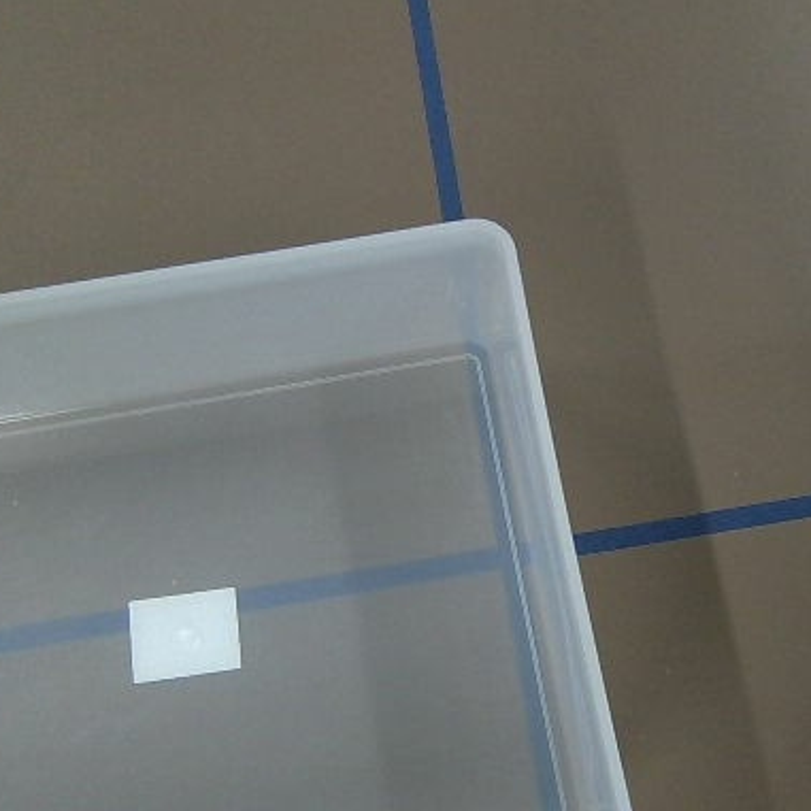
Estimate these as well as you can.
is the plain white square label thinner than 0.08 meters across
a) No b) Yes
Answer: b
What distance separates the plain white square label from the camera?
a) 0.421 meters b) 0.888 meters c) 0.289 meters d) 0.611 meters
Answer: a
